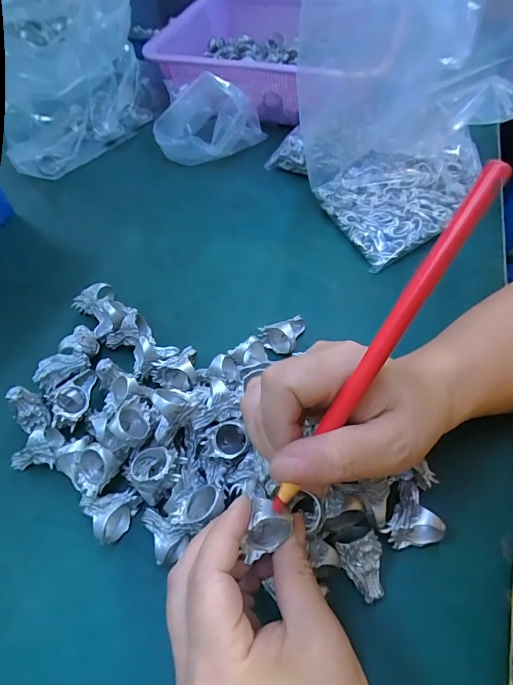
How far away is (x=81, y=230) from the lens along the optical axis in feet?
1.392

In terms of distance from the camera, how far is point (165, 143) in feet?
1.526

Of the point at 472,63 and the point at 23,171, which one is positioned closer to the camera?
the point at 472,63

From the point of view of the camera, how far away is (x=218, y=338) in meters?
0.334

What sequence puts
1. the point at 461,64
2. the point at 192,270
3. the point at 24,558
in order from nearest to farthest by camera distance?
1. the point at 24,558
2. the point at 461,64
3. the point at 192,270

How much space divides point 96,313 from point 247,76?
13.03 inches

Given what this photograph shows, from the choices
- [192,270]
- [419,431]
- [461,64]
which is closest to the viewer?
[419,431]

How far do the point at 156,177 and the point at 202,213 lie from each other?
99mm

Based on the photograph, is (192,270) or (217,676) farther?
(192,270)

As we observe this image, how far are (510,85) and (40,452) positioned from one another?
0.439 m

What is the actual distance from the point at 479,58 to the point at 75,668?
0.486 meters

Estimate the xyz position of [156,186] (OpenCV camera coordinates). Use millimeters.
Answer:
(-120, -187, 459)

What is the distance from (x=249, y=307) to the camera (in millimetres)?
358

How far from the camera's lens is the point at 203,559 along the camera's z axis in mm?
165

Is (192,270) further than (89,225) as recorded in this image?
No

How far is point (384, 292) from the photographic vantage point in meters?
0.350

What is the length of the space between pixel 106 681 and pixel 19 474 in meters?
0.141

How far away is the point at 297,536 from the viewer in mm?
192

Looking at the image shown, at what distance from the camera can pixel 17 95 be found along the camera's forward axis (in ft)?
1.552

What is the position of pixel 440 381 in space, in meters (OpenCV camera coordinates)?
(0.100, 0.021, 0.207)

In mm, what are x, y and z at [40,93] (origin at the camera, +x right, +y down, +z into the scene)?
(-269, -309, 476)

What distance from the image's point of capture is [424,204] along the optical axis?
0.369 metres
